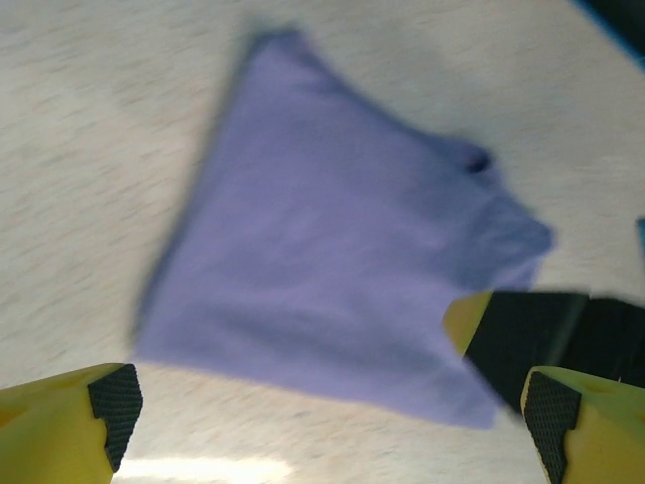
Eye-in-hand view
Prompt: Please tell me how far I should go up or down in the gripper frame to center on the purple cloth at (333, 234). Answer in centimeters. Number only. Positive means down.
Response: 5.5

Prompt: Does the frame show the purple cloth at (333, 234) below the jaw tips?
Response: no

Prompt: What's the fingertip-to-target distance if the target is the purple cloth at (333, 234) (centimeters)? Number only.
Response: 20.2

